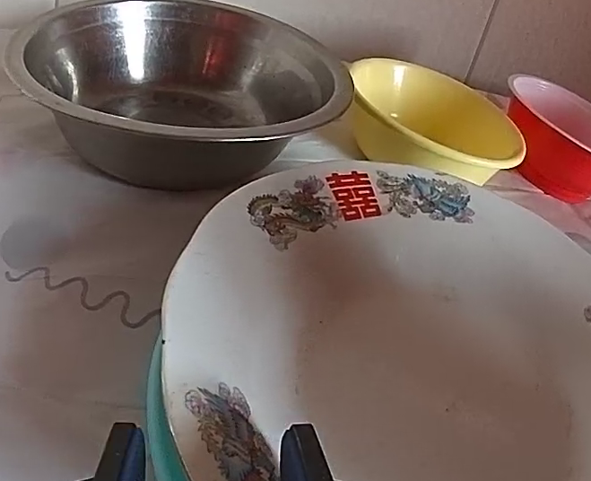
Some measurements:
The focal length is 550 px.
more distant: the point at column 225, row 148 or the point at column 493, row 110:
The point at column 493, row 110
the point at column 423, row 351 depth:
19.5 centimeters
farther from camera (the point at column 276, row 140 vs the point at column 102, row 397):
The point at column 276, row 140
